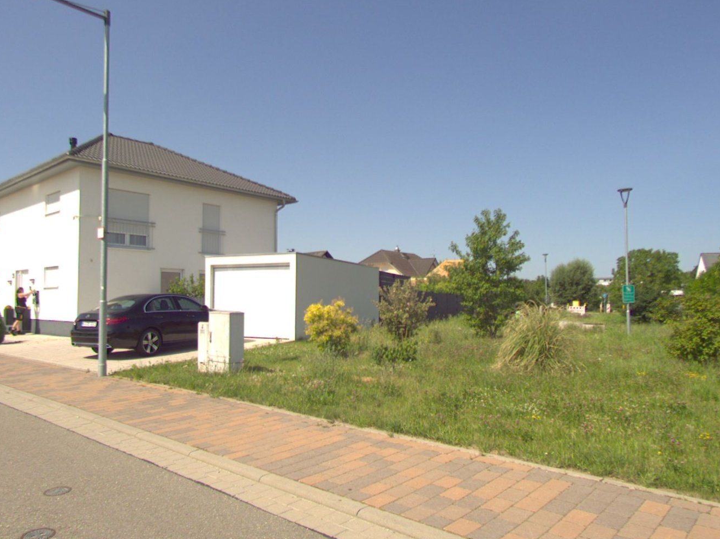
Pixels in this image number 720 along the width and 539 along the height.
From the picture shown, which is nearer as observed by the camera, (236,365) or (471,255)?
(236,365)

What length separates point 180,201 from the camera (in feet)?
68.1

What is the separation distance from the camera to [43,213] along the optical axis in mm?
19677

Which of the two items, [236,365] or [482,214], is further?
[482,214]

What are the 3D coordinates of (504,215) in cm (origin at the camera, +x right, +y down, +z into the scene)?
(500, -182, 1940)

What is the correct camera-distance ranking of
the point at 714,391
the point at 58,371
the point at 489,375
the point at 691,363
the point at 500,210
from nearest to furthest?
the point at 714,391 < the point at 489,375 < the point at 58,371 < the point at 691,363 < the point at 500,210

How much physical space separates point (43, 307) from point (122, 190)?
17.1 feet

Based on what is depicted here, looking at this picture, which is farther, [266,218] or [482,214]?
[266,218]

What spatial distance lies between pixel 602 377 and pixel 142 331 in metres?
9.43

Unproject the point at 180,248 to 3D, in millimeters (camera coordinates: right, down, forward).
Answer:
(-6951, -782, 20636)

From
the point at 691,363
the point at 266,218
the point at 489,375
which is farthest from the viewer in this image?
the point at 266,218

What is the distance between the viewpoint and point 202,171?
2358 cm

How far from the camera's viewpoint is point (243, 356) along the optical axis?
9.16 meters

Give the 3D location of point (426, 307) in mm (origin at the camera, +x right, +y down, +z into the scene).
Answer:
(1734, 978, 14535)

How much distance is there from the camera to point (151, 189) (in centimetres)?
1981

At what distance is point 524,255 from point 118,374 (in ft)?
47.2

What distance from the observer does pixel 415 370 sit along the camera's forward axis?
32.8 ft

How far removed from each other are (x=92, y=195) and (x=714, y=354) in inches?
709

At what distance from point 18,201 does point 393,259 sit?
49535mm

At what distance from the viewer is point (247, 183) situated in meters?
24.9

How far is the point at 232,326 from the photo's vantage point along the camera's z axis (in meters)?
8.99

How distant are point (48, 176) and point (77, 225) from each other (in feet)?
9.65

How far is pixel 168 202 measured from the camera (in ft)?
66.9
